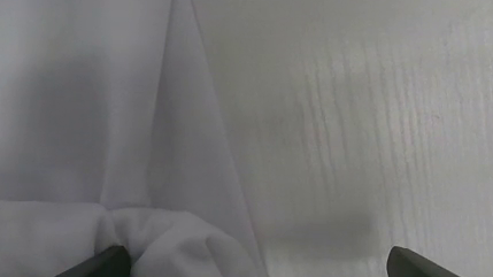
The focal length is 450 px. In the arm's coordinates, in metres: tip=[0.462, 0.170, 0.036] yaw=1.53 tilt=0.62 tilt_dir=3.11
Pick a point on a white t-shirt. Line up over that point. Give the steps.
White t-shirt: at (40, 97)
Where the gripper would land: (259, 231)
Offset right in the image ≈ -0.079 m
Offset up in the image ≈ 0.051 m
Image right, in the arm's axes = (cos(yaw), sin(yaw)) = (cos(1.53), sin(1.53)) = (0.041, 0.999)
Image up, in the arm's axes = (-sin(yaw), cos(yaw)) = (-0.999, 0.041)
Move = offset right · image right + offset up · image up = -0.079 · (0.041, 0.999) + 0.051 · (-0.999, 0.041) = (-0.054, -0.077) m
New position = tip + move = (0.462, 0.170) + (-0.054, -0.077) = (0.408, 0.093) m
Length of the move = √((-0.054)² + (-0.077)²) = 0.094 m
Lined up before moving (within 0.02 m)? 0.094 ≥ 0.02, so no
